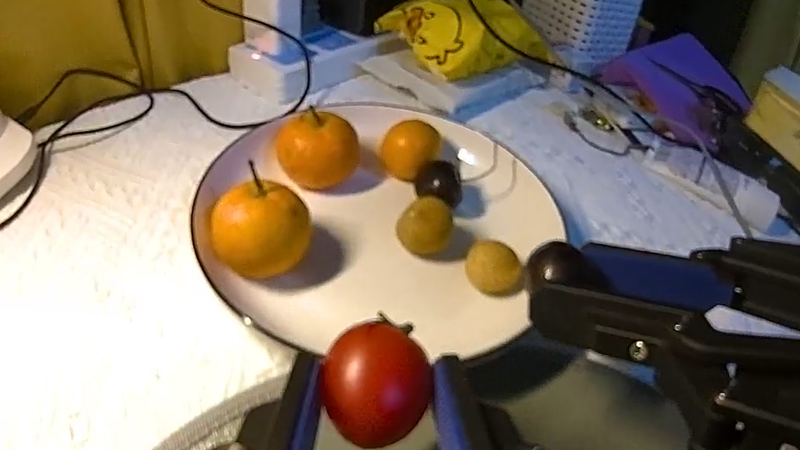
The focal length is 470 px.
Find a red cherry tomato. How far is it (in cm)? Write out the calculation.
Pixel: (374, 371)
Opposite edges: (345, 332), (406, 434)
Size in pixels = √((406 − 345)² + (434 − 332)²) = 119 px
Actual size ≈ 3.0 cm
Depth = focal length × actual size / size in pixels = 470 × 3.0 / 119 = 11.8 cm
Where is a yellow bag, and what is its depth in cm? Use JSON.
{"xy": [451, 40], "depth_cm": 31.8}
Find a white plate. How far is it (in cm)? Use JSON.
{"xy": [358, 271], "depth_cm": 21.6}
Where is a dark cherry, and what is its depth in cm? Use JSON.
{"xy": [438, 178], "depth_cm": 23.6}
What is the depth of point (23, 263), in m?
0.199
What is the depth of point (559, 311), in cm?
12.9
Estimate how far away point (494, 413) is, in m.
0.096
